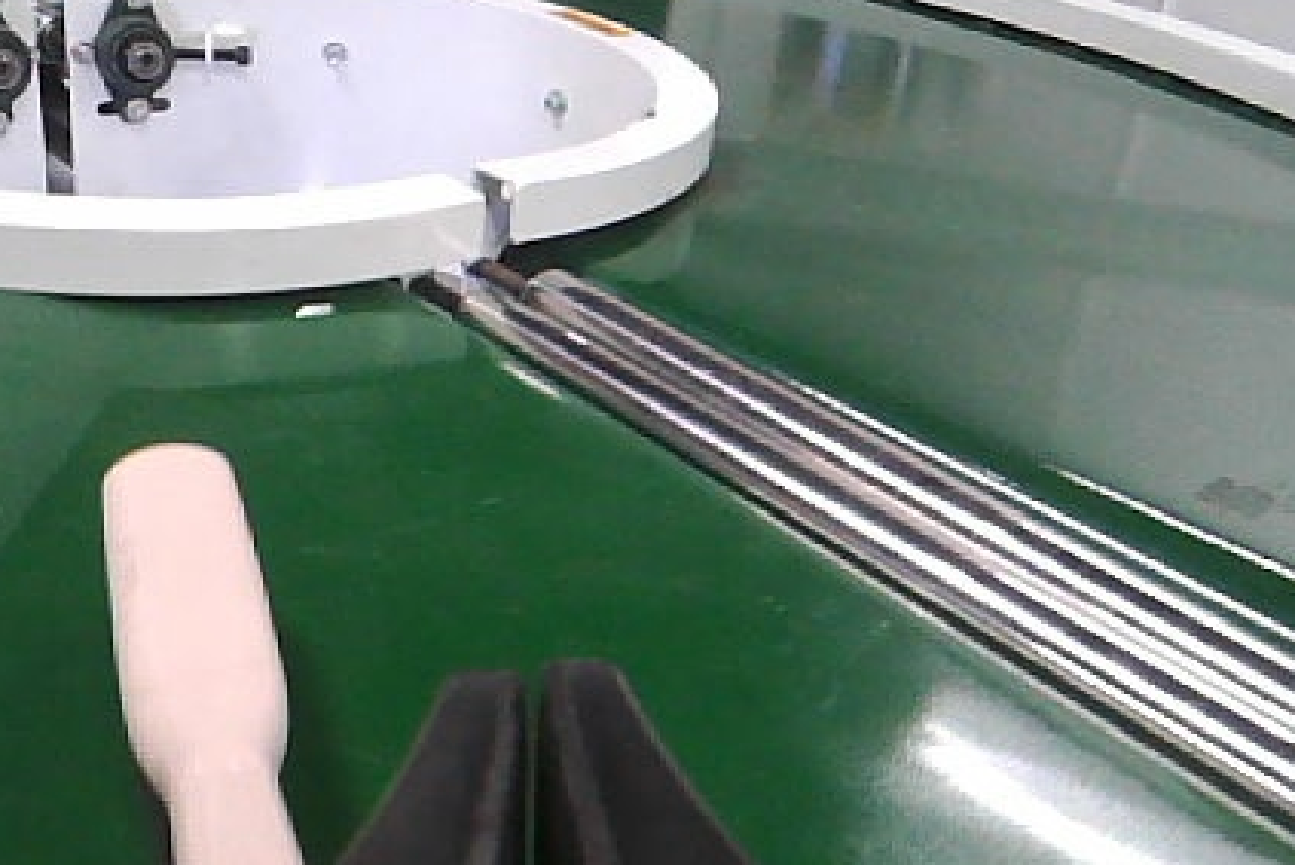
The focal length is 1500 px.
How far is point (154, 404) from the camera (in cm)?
58.9
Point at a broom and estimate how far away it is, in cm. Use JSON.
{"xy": [203, 652], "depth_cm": 36.0}
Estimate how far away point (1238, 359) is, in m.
0.728
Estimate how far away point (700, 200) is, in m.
0.887
